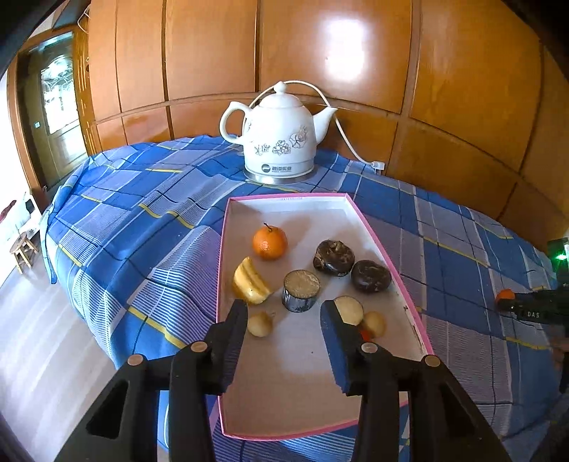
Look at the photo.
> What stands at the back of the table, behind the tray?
A white kettle with a floral pattern
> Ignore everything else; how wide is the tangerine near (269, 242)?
4.0 centimetres.
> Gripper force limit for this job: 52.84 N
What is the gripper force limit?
52.84 N
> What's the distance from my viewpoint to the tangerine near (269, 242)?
24.4 centimetres.
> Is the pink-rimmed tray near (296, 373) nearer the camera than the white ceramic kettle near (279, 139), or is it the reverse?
The pink-rimmed tray.
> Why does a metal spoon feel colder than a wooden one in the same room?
Metal conducts heat away from your hand faster than wood does.
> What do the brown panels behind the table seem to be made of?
They seem to be made of glossy, varnished wood.
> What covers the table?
The table is covered with a blue checked cloth with thin yellow lines.
